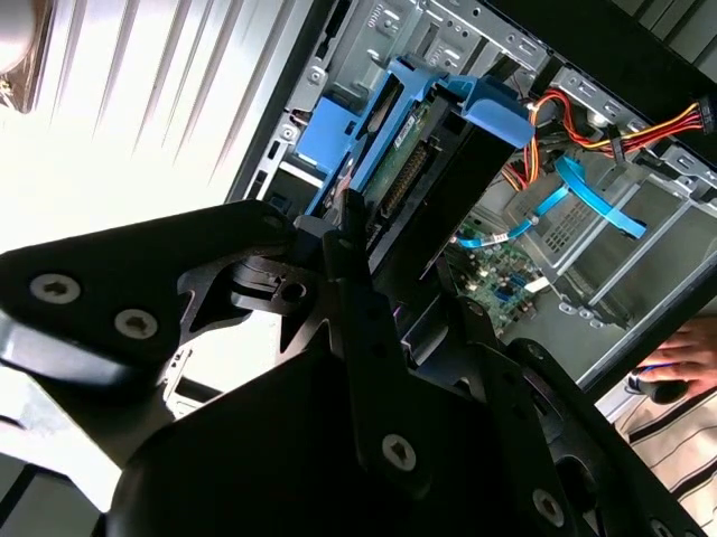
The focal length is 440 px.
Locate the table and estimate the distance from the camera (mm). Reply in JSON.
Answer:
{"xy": [113, 147], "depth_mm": 445}

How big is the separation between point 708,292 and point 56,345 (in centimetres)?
41.5

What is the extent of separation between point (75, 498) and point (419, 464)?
1.739m

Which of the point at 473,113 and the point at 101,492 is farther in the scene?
the point at 473,113

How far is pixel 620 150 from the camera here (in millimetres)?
280

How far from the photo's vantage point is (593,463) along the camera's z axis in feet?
0.313

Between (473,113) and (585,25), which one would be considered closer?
(473,113)

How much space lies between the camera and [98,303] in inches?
2.71

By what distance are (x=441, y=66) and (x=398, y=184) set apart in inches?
6.59

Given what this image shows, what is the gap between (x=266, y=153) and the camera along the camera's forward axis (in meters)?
0.283

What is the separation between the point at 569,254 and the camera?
0.355 m

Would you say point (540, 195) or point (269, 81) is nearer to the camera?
point (269, 81)

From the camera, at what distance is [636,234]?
0.294m

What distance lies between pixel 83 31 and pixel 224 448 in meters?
0.466

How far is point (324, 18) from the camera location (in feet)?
0.804

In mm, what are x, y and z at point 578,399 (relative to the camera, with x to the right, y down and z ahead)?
(55, 33, 109)

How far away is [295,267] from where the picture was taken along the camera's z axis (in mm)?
109

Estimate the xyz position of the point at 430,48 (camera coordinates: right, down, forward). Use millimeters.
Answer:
(44, -129, 260)
